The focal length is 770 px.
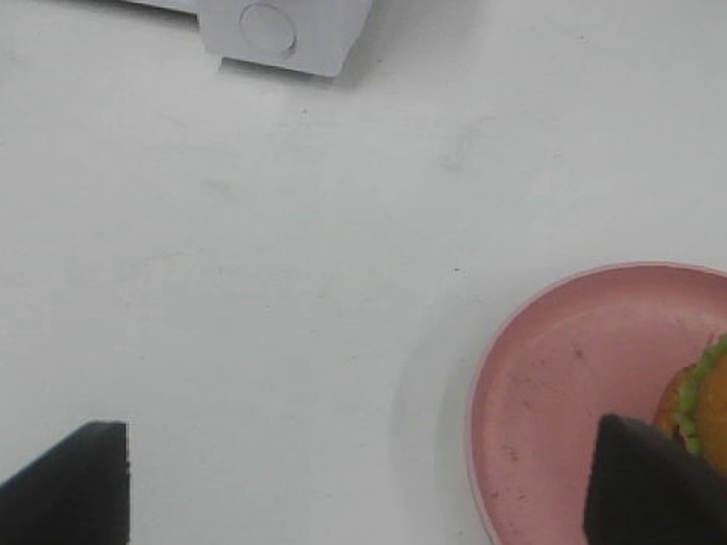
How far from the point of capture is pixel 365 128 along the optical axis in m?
0.494

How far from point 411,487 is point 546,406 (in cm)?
7.8

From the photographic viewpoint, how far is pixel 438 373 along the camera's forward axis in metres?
0.398

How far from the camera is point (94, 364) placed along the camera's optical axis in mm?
397

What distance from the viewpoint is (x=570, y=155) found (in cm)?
48.4

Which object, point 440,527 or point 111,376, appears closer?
point 440,527

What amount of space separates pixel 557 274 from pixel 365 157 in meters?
0.138

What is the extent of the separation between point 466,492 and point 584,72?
30.6 centimetres

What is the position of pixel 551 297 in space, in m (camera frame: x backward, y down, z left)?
(-0.390, 0.012, -0.095)

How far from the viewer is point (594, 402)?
1.252 feet

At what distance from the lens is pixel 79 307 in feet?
1.365

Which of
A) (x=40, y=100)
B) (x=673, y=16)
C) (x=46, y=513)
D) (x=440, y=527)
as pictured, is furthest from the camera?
(x=673, y=16)

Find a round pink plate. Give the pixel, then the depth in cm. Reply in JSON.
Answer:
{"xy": [560, 399], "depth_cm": 38.2}

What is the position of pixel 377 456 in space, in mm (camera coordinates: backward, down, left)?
(-372, 90, -7)

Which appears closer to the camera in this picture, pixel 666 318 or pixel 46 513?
pixel 46 513

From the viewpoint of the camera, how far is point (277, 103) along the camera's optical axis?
1.655 feet

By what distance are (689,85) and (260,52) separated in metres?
0.286

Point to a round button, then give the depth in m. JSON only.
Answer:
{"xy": [269, 29], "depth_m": 0.476}

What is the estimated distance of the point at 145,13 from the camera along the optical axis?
0.550 m
